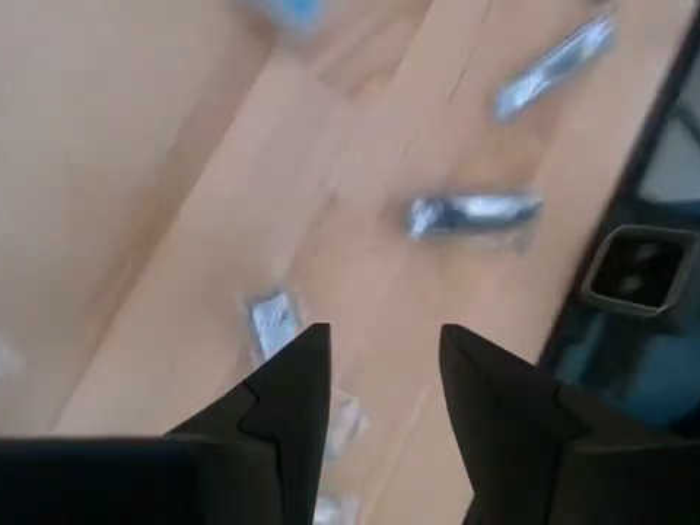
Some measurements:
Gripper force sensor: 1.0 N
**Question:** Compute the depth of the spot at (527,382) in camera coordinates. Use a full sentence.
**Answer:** The spot at (527,382) sits 7.4 centimetres from the camera.

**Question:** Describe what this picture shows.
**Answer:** A blurry view past two black gripper fingers shows several small shiny packets scattered on a light wood-look surface, with a dark glossy object along the right side.

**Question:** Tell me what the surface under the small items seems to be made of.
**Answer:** It seems to be made of light-coloured wood, or something with a wood-look finish.

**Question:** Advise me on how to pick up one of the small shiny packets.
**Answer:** Grip it gently across its narrow side so that the thin wrapping doesn't tear or slip.

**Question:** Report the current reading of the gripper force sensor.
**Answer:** The gripper force sensor reads 1.0 N.

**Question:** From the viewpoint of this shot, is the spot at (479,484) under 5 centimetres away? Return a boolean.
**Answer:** False

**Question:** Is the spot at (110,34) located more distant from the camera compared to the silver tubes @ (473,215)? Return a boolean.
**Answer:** False

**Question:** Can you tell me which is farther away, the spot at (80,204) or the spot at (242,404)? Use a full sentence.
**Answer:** Of the spot at (80,204) and the spot at (242,404), the more remote from the camera is the spot at (80,204).

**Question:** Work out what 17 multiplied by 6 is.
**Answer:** 17 multiplied by 6 is 102.

